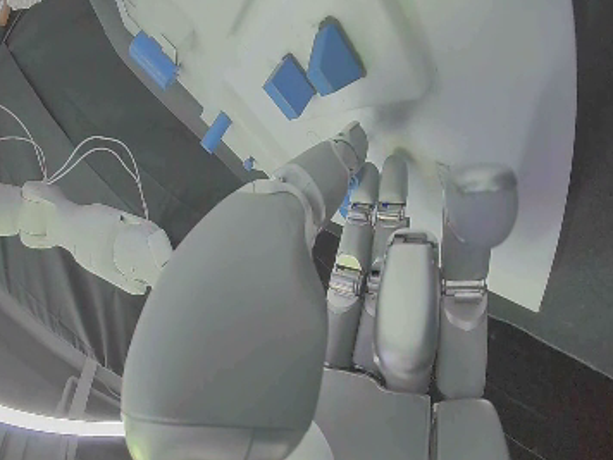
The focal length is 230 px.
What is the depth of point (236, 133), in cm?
27.1
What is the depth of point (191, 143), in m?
0.889
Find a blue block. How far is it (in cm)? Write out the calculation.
Pixel: (290, 88)
Edge pixels: (276, 70), (304, 105)
Size in the image = sqrt((304 - 276)^2 + (105 - 70)^2) = 45 px
Physical size ≈ 2.0 cm
Distance from the camera = focal length * physical size / size in the image = 230 * 2.0 / 45 = 10.2 cm
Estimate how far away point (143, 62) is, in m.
0.209
